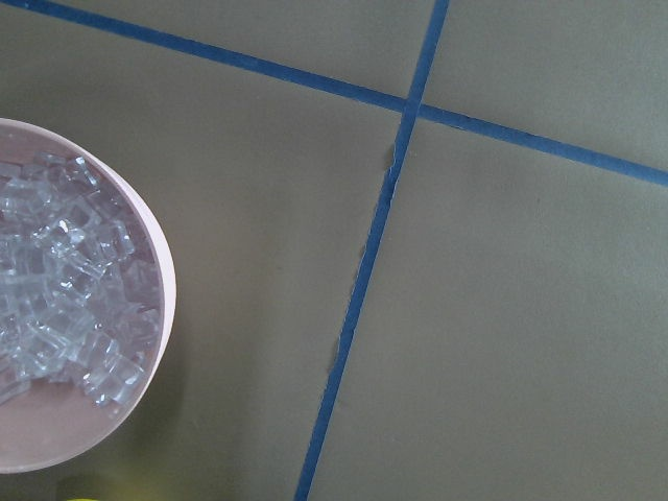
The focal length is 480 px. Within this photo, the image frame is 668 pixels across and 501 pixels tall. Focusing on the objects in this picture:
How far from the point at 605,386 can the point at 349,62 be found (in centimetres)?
31.1

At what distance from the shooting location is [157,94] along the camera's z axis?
1.157 ft

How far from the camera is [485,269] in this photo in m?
0.361

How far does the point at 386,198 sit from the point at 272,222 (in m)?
0.086

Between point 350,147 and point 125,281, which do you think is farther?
point 350,147

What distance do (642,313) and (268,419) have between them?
295 millimetres

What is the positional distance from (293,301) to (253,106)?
14.7cm

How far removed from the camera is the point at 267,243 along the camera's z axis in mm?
361

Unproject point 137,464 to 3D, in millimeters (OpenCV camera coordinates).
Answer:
(-155, 169, 376)

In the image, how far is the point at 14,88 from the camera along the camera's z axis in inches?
13.91

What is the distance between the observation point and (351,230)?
36.0cm

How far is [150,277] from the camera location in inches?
12.11

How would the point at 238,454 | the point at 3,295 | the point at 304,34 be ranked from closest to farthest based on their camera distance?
1. the point at 3,295
2. the point at 304,34
3. the point at 238,454

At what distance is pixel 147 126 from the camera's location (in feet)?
1.164

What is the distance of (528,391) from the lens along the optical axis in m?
0.369

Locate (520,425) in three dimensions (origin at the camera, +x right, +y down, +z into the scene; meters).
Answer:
(0.142, 0.136, 0.371)

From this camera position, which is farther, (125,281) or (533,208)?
(533,208)

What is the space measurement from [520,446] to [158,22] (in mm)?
417

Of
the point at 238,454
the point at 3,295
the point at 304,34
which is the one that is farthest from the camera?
the point at 238,454

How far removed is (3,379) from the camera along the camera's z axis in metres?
0.316

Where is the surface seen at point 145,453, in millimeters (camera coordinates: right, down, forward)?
(-148, 159, 375)

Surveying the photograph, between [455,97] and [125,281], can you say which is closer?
[125,281]

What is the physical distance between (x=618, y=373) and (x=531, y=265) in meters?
0.108
